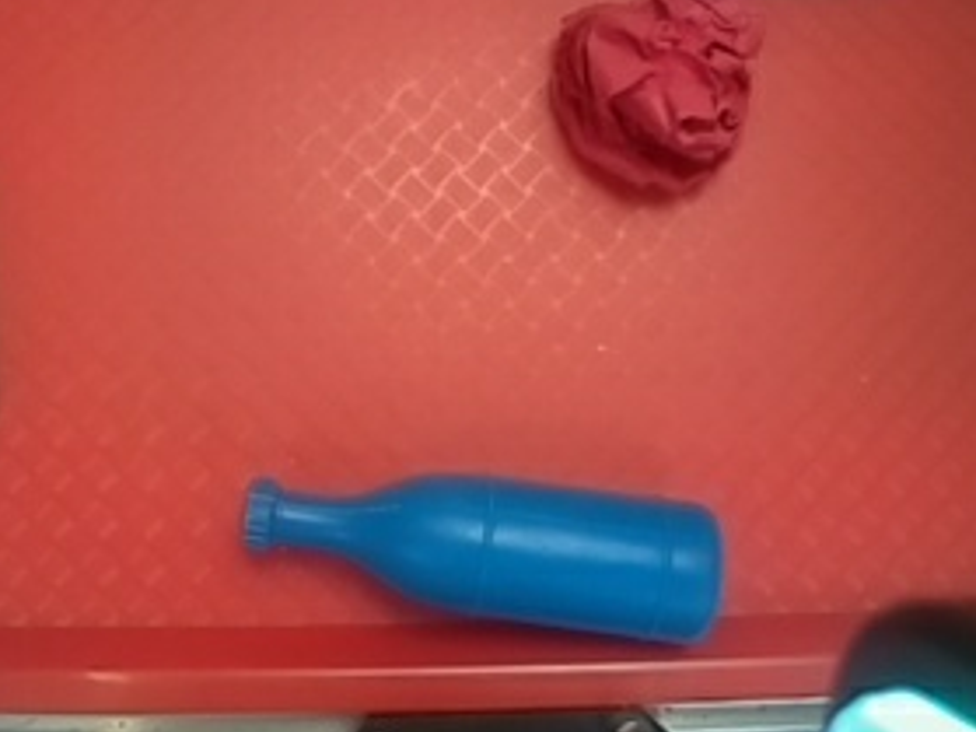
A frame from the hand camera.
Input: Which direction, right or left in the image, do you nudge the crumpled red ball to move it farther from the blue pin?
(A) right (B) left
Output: (A) right
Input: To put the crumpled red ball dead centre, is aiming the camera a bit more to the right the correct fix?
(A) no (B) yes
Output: (B) yes
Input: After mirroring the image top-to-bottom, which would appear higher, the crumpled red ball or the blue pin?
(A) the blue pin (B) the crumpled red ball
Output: (A) the blue pin
